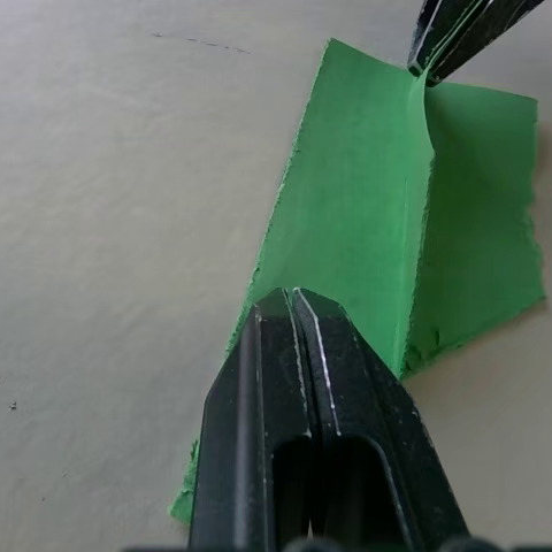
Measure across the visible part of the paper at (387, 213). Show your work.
Real span ≈ 7.7 cm
Endpoints: (281, 181), (540, 260)
Span in the image = sqrt((540 - 281)^2 + (260 - 181)^2) = 271 px
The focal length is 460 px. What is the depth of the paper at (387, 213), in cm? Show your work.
Depth = focal length * real span / span in the image = 460 * 7.7 / 271 = 13.1 cm
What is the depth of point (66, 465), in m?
0.08
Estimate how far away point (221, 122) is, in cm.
13.4
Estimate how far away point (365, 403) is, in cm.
6.2
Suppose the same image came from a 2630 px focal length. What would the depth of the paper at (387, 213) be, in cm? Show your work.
Depth = focal length * real span / span in the image = 2630 * 7.7 / 271 = 74.7 cm
